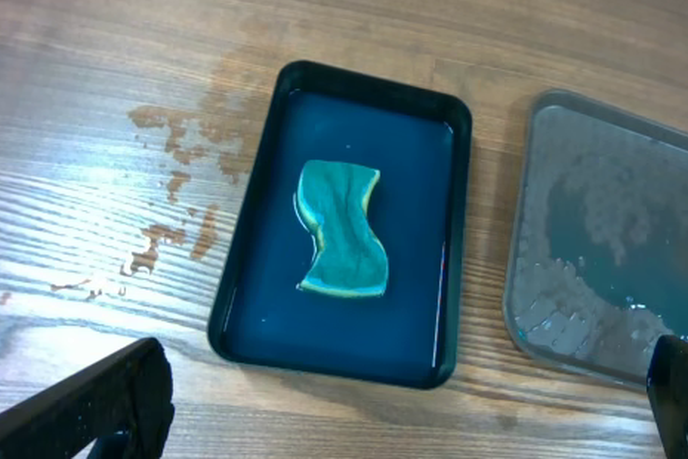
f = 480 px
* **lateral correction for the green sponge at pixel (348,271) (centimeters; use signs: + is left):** +5
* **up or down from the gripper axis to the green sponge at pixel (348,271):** down
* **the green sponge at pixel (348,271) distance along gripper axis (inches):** 10
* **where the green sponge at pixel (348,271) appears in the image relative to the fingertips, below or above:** above
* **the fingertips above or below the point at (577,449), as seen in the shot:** above
